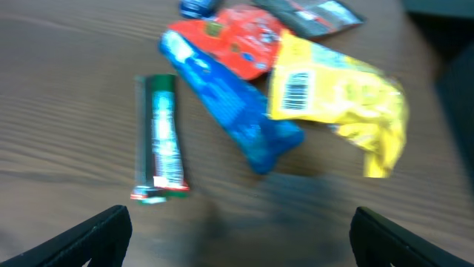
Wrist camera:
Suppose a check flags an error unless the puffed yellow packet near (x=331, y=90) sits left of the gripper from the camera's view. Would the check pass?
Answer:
no
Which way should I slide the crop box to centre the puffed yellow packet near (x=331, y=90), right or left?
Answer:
right
